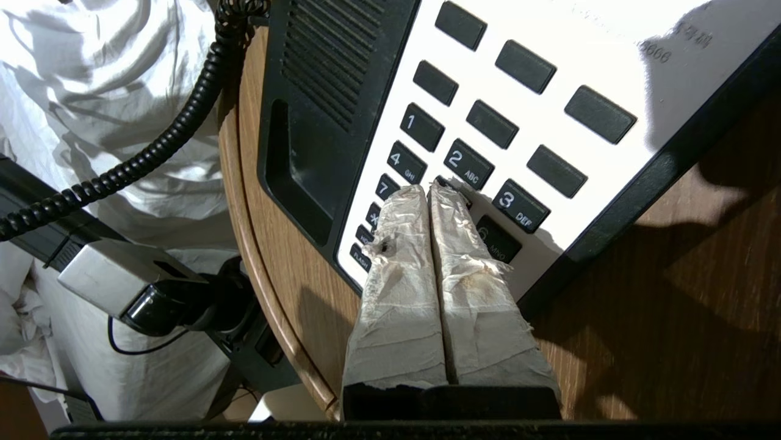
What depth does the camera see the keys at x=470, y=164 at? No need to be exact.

about 0.12 m

